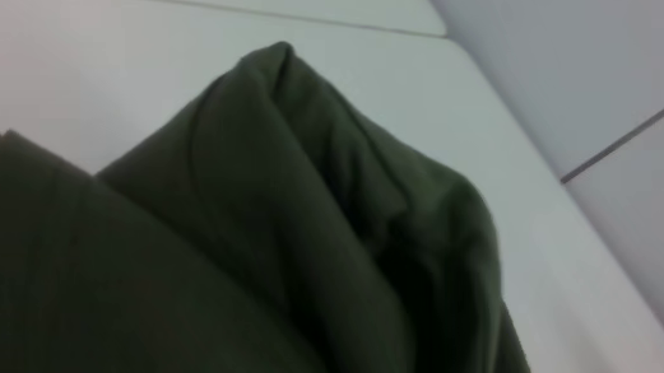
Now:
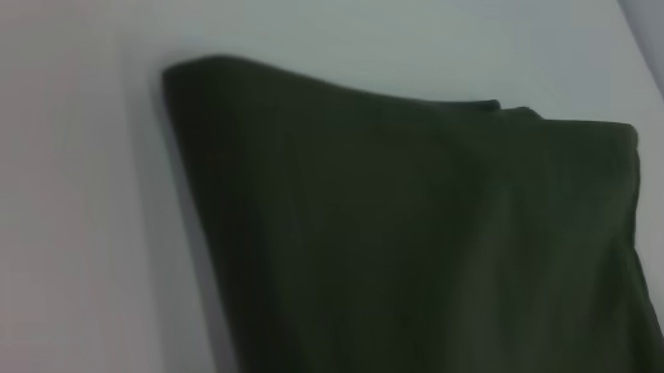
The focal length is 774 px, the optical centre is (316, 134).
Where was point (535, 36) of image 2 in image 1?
[390, 126]
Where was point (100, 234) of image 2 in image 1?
out of view
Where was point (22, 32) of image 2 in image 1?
out of view
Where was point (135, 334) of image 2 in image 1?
out of view
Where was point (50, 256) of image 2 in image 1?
out of view
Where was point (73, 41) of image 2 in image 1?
out of view
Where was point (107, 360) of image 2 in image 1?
out of view
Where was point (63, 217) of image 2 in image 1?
out of view
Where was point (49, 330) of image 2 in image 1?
out of view
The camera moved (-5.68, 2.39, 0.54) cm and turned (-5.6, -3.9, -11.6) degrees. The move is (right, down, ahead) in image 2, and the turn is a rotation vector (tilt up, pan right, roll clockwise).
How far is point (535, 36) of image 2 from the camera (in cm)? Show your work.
Same point in image 1: (390, 126)
Lens distortion: small
With the camera's turn undone = (390, 126) rotated by (5.6, 3.9, 11.6) degrees = (452, 71)
Disparity in x = 452 − 535 = -83 px
Pixels from centre = 452 − 316 = 136 px
Depth = (focal length × move right − pixels from centre × move ahead) ÷ disparity = (774 × (-5.68) − 136 × 0.54) ÷ (-83) = (-4396.32 − 73.44) ÷ (-83) = -4469.76 ÷ (-83) = 53.9 cm
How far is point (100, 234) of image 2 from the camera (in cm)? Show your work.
Same point in image 1: out of view, so can't triangulate
Estimated depth ≈ 21.9 cm
